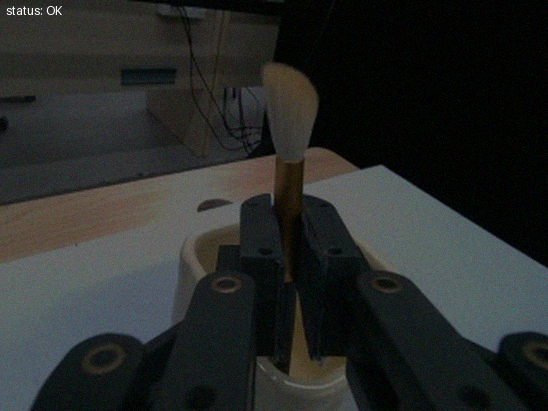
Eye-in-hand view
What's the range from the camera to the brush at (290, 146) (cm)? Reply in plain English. Relative to the camera, the brush at (290, 146) sits at a depth of 9.5 cm.
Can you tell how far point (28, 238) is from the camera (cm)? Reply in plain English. From where the picture was taken, point (28, 238) is about 28.9 cm away.
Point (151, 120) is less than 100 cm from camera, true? Nope
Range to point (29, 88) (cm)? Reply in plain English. Point (29, 88) lies at roughly 110.9 cm from the camera.
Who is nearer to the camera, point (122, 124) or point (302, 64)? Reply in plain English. The nearer to the camera, of point (122, 124) and point (302, 64), is point (302, 64).
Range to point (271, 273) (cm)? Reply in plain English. Judging by eye, point (271, 273) is 7.9 cm from the camera.
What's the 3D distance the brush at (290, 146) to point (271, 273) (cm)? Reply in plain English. The real-world distance between the brush at (290, 146) and point (271, 273) is approximately 3.4 cm.
